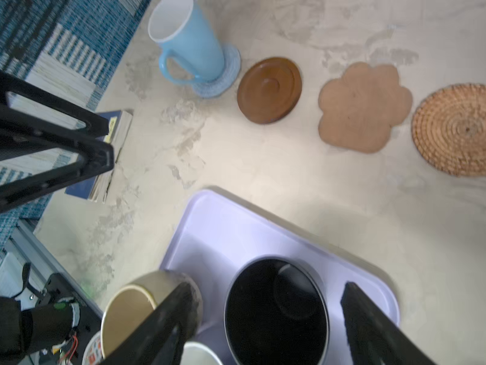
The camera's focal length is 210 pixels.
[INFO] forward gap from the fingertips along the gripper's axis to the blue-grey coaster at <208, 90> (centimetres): 35.1
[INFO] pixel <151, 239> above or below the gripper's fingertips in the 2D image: above
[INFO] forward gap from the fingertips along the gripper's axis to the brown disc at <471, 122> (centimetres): 17.2
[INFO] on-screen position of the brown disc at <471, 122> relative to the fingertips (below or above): above
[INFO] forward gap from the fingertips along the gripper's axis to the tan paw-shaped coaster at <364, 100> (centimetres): 23.2
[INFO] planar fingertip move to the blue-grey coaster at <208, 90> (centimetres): 10.4 to the left; 5.4 up
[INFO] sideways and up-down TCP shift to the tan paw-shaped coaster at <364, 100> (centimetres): 13.6 to the right; 5.2 up
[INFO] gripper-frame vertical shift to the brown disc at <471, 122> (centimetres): 3.7 up
